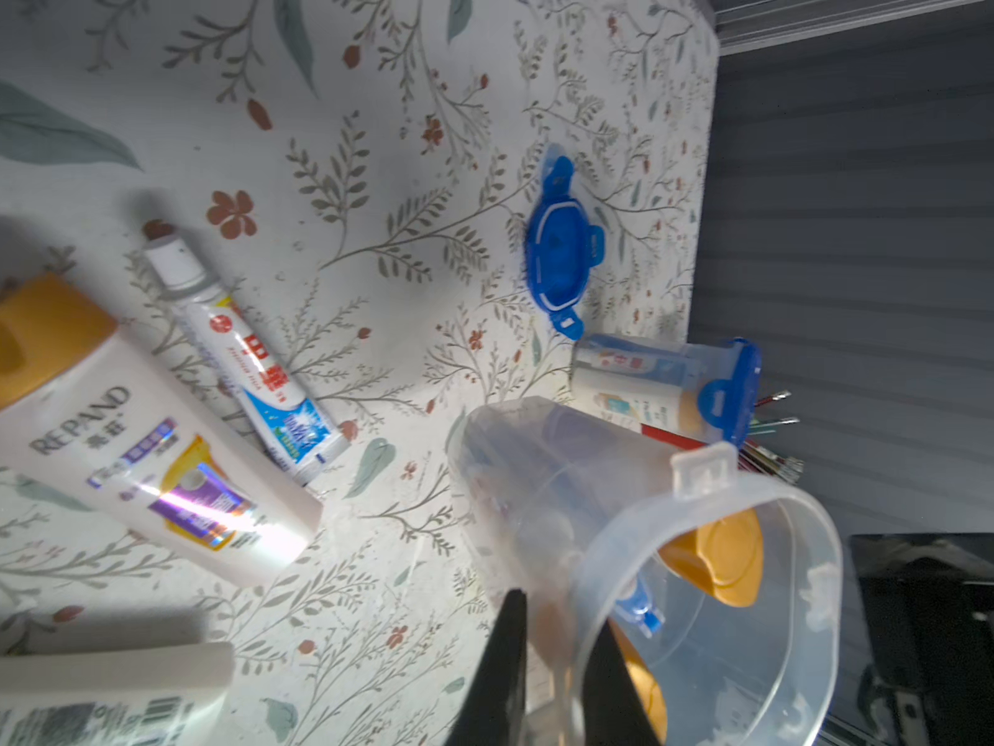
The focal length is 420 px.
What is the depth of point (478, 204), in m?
0.257
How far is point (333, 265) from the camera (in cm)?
19.0
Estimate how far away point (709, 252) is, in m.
0.679
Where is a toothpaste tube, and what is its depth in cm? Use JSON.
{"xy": [297, 431], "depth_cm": 18.1}
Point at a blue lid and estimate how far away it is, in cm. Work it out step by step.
Pixel: (732, 421)
Edges: (719, 428), (742, 338)
Apparent size = √((742 - 719)² + (428 - 338)²) = 93 px
Actual size ≈ 6.7 cm
Distance from the camera = focal length × actual size / apparent size = 420 × 6.7 / 93 = 30.3 cm
